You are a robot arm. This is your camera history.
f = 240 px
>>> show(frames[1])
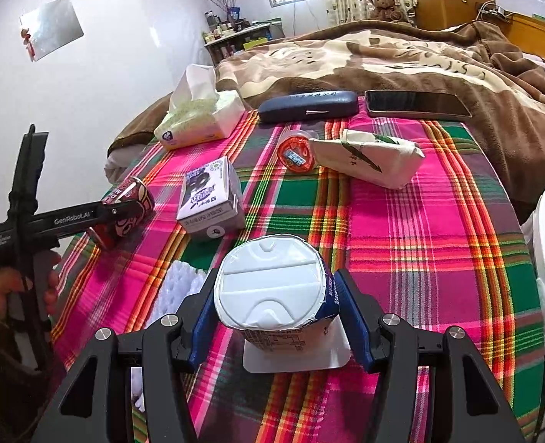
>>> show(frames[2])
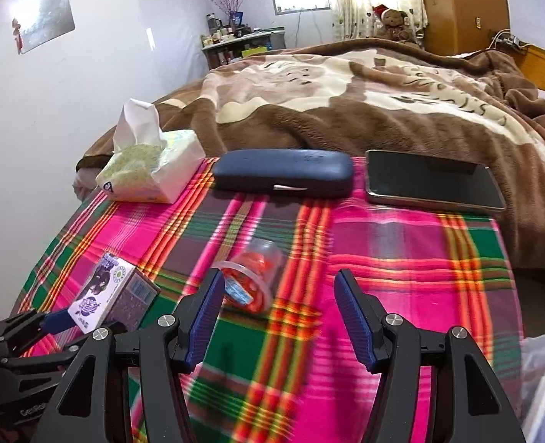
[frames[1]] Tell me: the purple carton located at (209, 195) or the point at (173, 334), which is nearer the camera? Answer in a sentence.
Between the purple carton located at (209, 195) and the point at (173, 334), the lens is nearest to the point at (173, 334).

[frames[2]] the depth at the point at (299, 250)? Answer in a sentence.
From where the picture was taken, the point at (299, 250) is about 0.184 metres away.

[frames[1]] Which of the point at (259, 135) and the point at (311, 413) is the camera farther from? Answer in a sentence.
For the point at (259, 135) versus the point at (311, 413), the deeper object is the point at (259, 135).

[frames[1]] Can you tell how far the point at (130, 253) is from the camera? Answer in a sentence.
In camera coordinates, the point at (130, 253) has a depth of 0.234 metres.

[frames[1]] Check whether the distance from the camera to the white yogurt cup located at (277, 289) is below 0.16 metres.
yep

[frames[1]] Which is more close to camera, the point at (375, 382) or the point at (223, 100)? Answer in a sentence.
Of the point at (375, 382) and the point at (223, 100), the shallower in depth is the point at (375, 382).

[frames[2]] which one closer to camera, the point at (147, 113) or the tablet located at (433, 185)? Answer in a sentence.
Of the point at (147, 113) and the tablet located at (433, 185), the lower depth value goes to the tablet located at (433, 185).

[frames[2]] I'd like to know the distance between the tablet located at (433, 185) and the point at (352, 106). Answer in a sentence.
The segment joining the tablet located at (433, 185) and the point at (352, 106) has a length of 0.268 metres.

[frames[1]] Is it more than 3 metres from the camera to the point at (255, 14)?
nope

